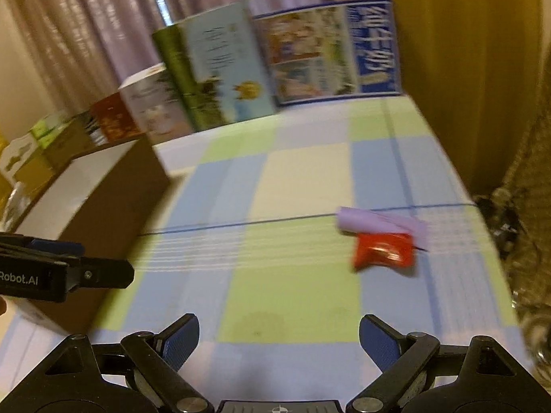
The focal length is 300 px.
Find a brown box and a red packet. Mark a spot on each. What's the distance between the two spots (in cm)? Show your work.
Brown box: pixel (112, 214), depth: about 39.6 cm
Red packet: pixel (376, 248), depth: about 29.7 cm
Offset in the image plane: about 35.1 cm
Depth offset = 39.6 - 29.7 = 9.9 cm
Distance = sqrt(offset in the image plane^2 + depth offset^2) = sqrt(35.1^2 + 9.9^2) = 36.5 cm
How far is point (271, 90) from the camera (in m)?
0.581
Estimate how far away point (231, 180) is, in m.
0.491
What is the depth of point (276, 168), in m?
0.479
